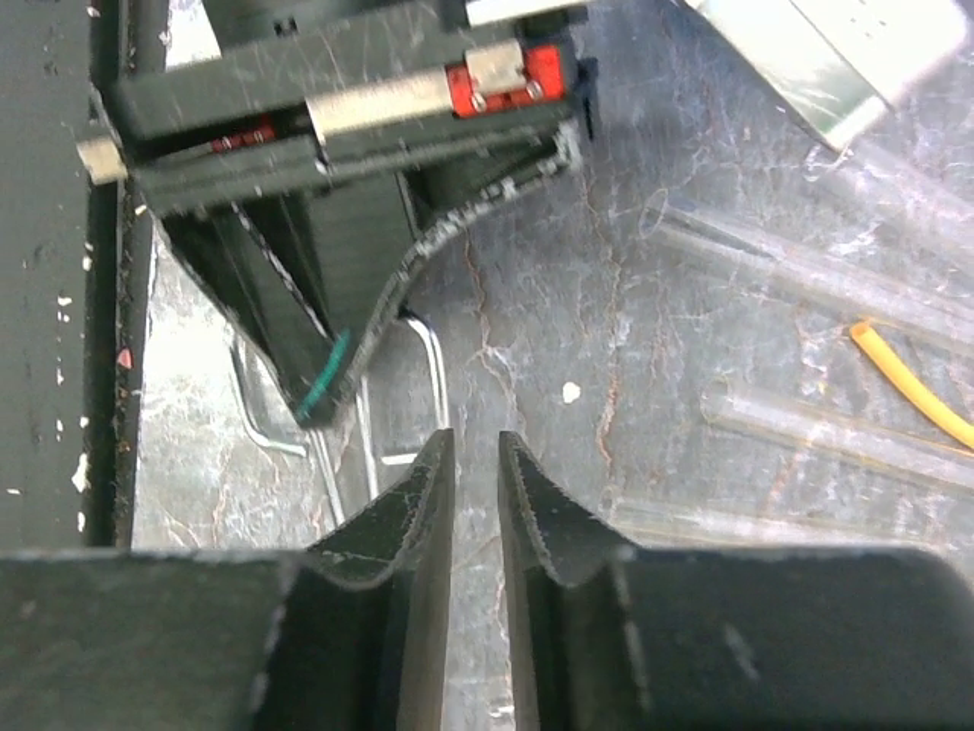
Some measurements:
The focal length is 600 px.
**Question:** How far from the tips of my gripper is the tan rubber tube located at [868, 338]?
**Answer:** Around 17.4 cm, I'd say.

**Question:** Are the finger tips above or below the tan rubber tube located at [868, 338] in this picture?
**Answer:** In the picture, the finger tips are below the tan rubber tube located at [868, 338].

